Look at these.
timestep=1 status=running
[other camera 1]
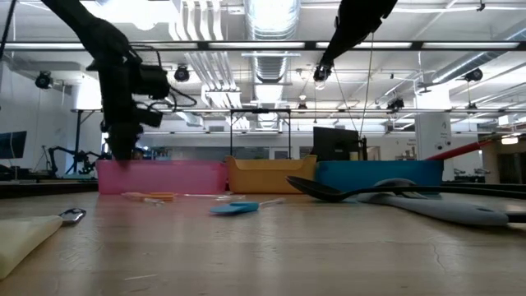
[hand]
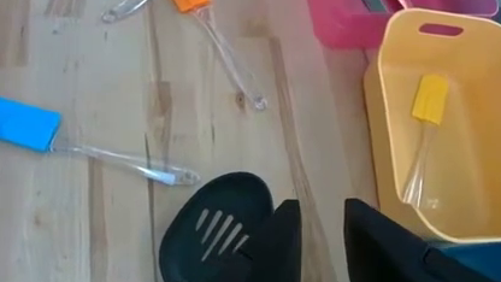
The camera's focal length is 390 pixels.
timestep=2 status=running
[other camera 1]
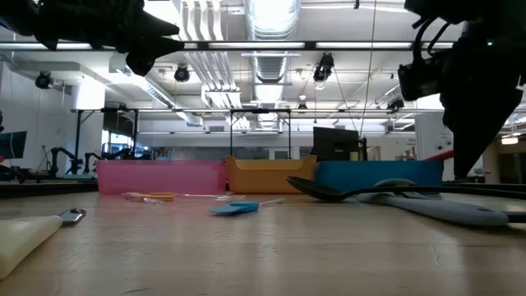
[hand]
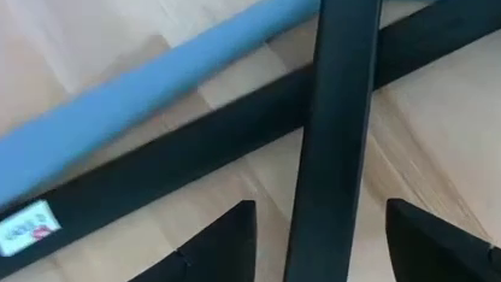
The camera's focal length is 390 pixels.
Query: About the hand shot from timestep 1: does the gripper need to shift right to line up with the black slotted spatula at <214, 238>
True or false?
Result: false
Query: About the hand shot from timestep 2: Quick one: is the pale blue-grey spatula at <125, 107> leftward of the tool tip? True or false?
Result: true
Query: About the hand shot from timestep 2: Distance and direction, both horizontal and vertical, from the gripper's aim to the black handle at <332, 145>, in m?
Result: Aiming the tool tip at the black handle at <332, 145> without moving forward requires 0.002m right and 0.016m up.
